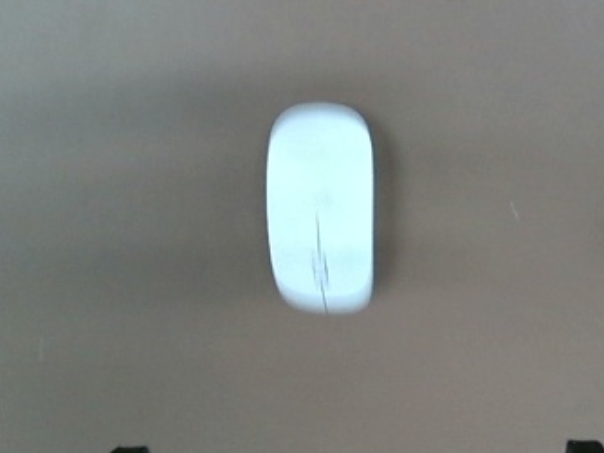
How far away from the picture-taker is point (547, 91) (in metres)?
0.35

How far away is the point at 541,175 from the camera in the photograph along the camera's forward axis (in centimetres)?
36.2

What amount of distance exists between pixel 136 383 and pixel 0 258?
0.365 ft

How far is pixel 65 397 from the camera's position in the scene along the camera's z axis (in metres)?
0.48

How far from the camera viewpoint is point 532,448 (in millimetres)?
418

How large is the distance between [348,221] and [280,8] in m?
0.12

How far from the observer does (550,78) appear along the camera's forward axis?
34.4cm

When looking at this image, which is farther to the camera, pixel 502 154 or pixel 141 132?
pixel 141 132

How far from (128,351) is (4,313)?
0.08 m

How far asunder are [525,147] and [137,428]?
30.3 cm

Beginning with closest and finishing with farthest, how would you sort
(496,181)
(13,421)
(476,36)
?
(476,36)
(496,181)
(13,421)

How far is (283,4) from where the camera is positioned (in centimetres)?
36.3

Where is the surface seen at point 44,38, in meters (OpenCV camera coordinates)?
(-0.139, -0.103, 0.400)

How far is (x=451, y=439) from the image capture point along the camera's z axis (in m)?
0.43

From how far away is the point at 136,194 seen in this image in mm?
419

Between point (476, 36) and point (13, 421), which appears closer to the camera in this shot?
point (476, 36)

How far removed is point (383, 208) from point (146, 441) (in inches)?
8.82

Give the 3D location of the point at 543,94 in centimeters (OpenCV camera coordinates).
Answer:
(12.6, -6.8, 34.8)

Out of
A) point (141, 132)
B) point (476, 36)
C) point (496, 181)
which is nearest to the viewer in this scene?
point (476, 36)

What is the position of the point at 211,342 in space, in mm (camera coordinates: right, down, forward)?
(-53, 70, 442)

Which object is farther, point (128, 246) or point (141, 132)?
point (128, 246)

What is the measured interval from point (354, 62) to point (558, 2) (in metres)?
0.11

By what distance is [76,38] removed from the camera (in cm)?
39.6
